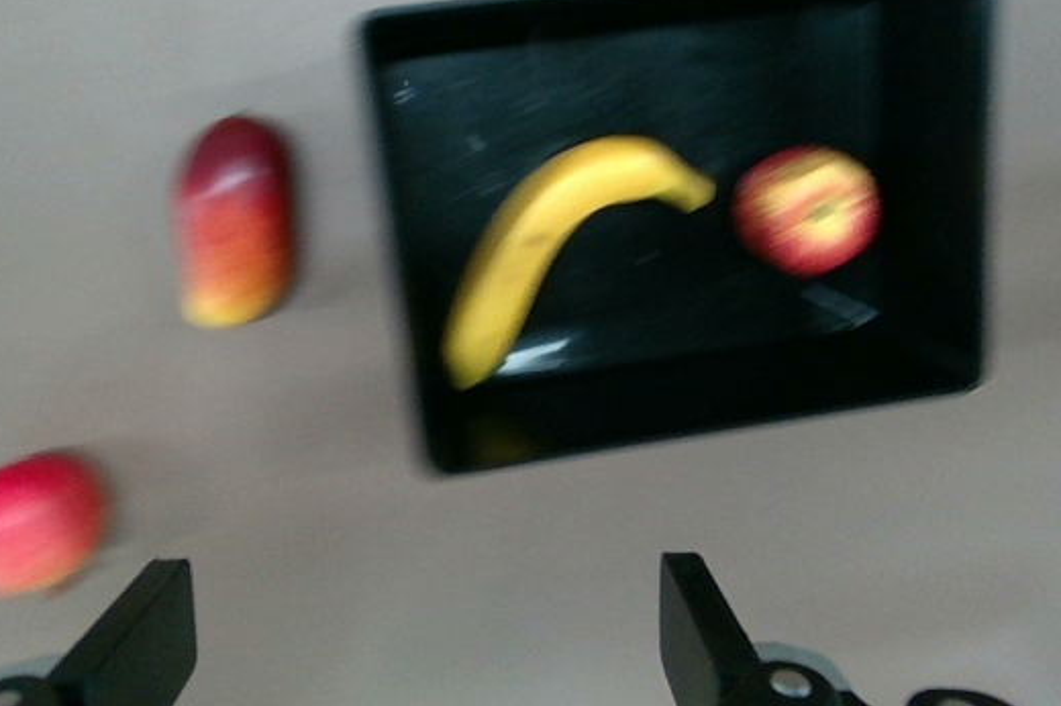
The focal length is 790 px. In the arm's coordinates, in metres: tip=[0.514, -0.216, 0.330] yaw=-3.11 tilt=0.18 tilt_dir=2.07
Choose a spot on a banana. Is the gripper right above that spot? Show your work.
Banana: at (604, 172)
Where the gripper would land: (419, 242)
Offset right in the image ≈ 0.108 m
Offset up in the image ≈ 0.045 m
Image right, in the arm's axes = (cos(yaw), sin(yaw)) = (cos(-3.11), sin(-3.11)) = (-1.000, -0.032)
Image up, in the arm's axes = (-sin(yaw), cos(yaw)) = (0.032, -1.000)
Move = offset right × image right + offset up × image up = 0.108 × (-1.000, -0.032) + 0.045 × (0.032, -1.000) = (-0.107, -0.048) m
Target = tip + move = (0.514, -0.216) + (-0.107, -0.048) = (0.407, -0.264) m
Distance to move = √((-0.107)² + (-0.048)²) = 0.117 m
Lined up (within 0.02 m)? 0.117 ≥ 0.02, so no
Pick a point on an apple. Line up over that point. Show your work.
Apple: at (804, 213)
Where the gripper would land: (419, 242)
Offset right in the image ≈ 0.215 m
Offset up in the image ≈ 0.022 m
Image right, in the arm's axes = (cos(yaw), sin(yaw)) = (cos(-3.11), sin(-3.11)) = (-1.000, -0.032)
Image up, in the arm's axes = (-sin(yaw), cos(yaw)) = (0.032, -1.000)
Move = offset right × image right + offset up × image up = 0.215 × (-1.000, -0.032) + 0.022 × (0.032, -1.000) = (-0.214, -0.029) m
Target = tip + move = (0.514, -0.216) + (-0.214, -0.029) = (0.300, -0.245) m
Distance to move = √((-0.214)² + (-0.029)²) = 0.216 m
Lined up already (within 0.02 m)? 0.216 ≥ 0.02, so no
